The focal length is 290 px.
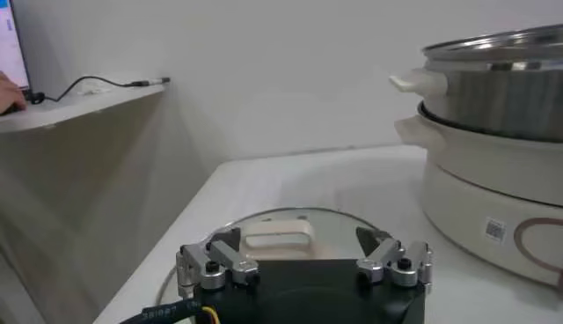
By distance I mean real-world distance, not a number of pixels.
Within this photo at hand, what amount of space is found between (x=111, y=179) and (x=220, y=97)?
0.398 m

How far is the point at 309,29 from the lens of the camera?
0.599 metres

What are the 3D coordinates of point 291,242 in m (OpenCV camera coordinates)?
(0.008, 0.084, 0.312)

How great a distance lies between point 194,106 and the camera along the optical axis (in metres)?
0.691

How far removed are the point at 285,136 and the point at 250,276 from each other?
0.557m

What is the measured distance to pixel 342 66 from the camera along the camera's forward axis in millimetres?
619

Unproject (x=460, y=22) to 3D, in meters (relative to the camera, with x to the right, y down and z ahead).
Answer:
(0.345, -0.278, 0.560)

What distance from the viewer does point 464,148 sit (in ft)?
0.948

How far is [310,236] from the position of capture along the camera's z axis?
30.1 cm

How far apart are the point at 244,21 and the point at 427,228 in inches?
20.66

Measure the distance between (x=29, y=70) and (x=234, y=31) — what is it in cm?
53.0

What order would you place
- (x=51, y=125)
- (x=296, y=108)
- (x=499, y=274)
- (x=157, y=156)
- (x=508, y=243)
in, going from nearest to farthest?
1. (x=508, y=243)
2. (x=499, y=274)
3. (x=51, y=125)
4. (x=296, y=108)
5. (x=157, y=156)

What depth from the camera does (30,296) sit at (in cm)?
100.6

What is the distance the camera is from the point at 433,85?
0.977 ft

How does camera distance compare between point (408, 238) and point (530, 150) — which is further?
point (408, 238)

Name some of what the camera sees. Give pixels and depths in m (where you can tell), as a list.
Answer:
- glass lid (281, 231)
- steamer (506, 150): 0.253 m

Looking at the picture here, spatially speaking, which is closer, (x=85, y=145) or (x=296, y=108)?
(x=296, y=108)

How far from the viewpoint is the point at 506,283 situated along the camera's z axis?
28.7 cm
